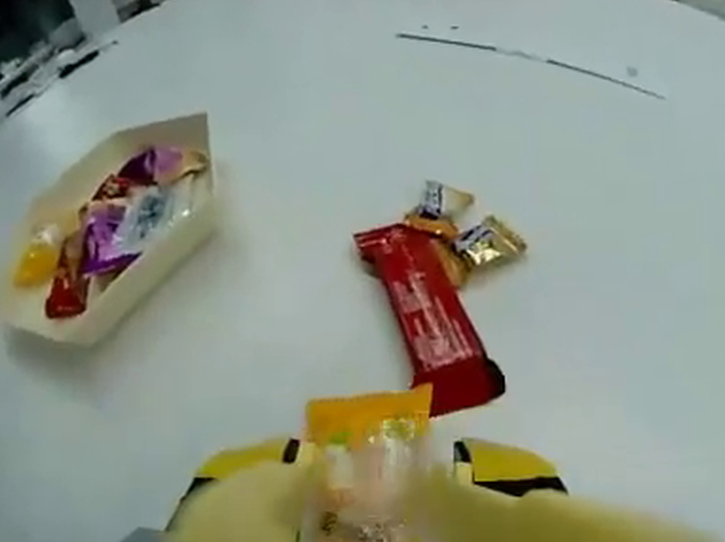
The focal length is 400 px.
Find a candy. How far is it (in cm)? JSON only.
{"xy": [445, 347], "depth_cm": 14.7}
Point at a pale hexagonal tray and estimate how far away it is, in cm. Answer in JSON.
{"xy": [183, 239], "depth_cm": 19.3}
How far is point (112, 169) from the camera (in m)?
0.289
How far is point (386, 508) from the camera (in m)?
0.107
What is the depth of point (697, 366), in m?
0.131
